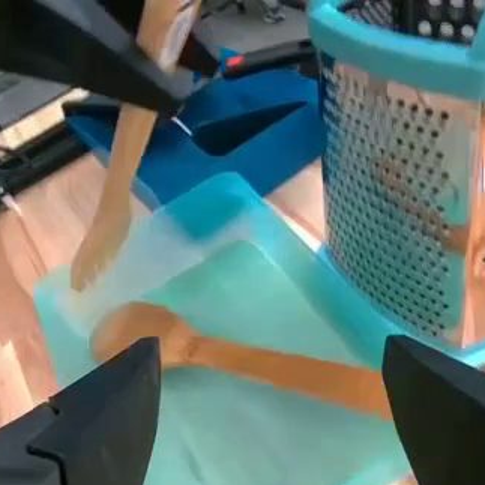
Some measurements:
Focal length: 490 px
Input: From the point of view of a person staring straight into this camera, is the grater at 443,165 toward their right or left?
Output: Left
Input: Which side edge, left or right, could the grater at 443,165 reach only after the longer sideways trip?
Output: Left
